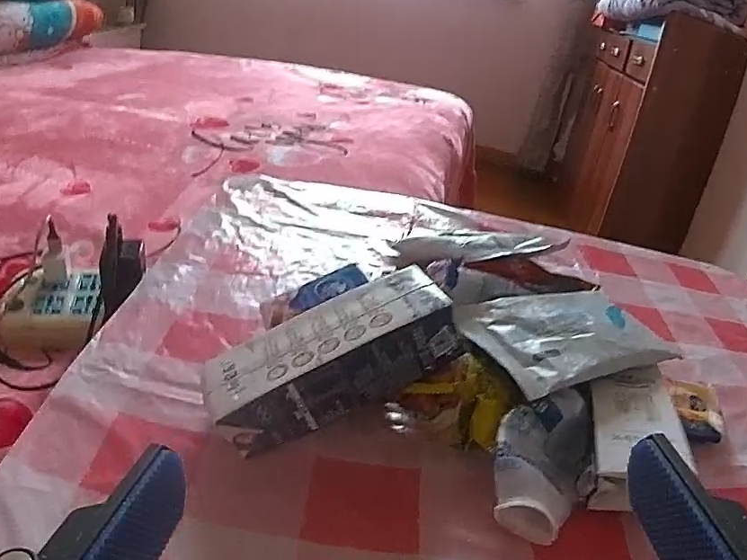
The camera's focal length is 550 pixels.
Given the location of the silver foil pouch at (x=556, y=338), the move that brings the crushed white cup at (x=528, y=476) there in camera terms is 0.031m right, 0.062m up and 0.069m forward.
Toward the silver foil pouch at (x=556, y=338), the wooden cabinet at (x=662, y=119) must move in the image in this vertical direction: down.
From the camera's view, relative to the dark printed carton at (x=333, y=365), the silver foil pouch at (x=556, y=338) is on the right.
